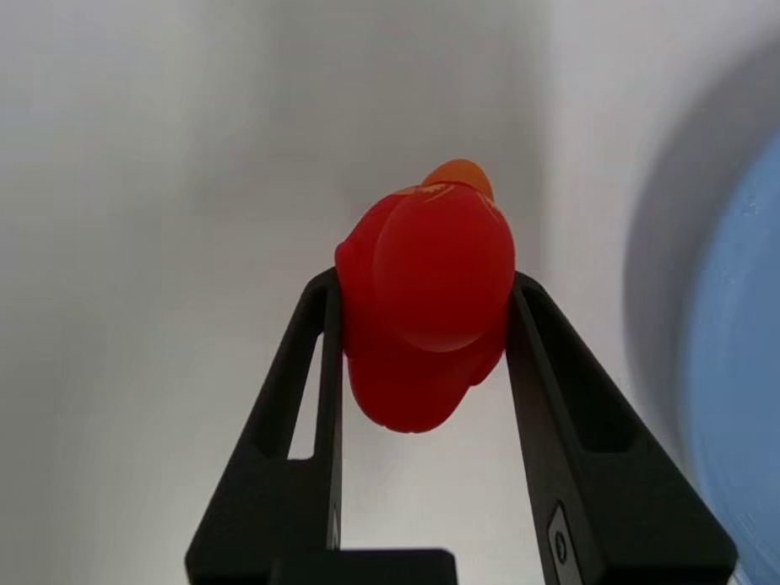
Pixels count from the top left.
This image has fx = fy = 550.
open gripper how much for the small red toy duck at pixel <428, 251>? Answer: 0.033 meters
Estimate the camera's range to the small red toy duck at pixel <428, 251>. Answer: 0.099 meters
